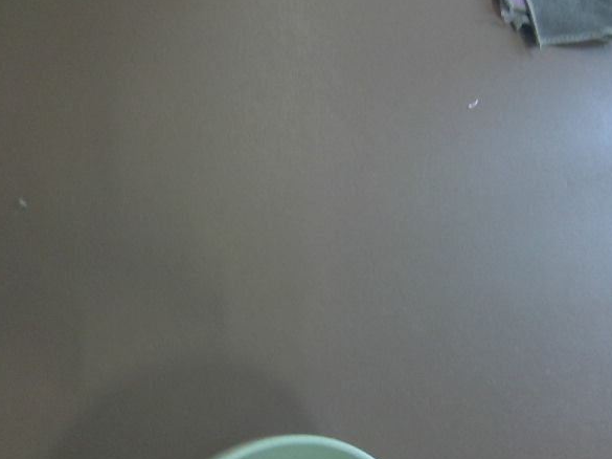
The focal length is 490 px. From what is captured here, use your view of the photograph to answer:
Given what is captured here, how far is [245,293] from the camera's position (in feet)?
0.824

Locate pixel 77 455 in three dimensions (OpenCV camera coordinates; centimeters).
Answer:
(-9.9, 9.8, 21.0)

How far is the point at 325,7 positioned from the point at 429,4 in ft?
0.274

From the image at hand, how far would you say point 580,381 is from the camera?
32.8 cm

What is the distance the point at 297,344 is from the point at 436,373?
9.0cm

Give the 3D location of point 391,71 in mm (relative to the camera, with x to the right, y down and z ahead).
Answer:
(56, -102, 315)

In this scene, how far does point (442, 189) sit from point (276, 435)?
0.587 feet

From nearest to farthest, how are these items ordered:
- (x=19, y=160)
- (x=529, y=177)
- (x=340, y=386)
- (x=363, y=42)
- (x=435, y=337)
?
(x=19, y=160) → (x=340, y=386) → (x=435, y=337) → (x=363, y=42) → (x=529, y=177)

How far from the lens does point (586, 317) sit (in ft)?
1.122

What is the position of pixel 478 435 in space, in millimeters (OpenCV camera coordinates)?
(103, 123, 289)

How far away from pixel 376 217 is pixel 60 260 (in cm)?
17.0

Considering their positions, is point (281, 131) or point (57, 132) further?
point (281, 131)

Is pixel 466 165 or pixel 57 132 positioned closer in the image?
pixel 57 132

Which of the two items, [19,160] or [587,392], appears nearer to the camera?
[19,160]

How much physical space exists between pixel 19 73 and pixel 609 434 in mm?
416

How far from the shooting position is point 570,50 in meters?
0.391

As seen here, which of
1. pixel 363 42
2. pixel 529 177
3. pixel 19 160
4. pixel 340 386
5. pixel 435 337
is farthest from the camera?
pixel 529 177

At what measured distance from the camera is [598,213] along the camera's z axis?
1.204 feet

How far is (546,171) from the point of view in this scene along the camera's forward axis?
13.93 inches

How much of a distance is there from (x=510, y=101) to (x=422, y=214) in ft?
0.403

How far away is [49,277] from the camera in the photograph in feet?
0.717

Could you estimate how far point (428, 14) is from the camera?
33.7 centimetres

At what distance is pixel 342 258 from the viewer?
0.277 m
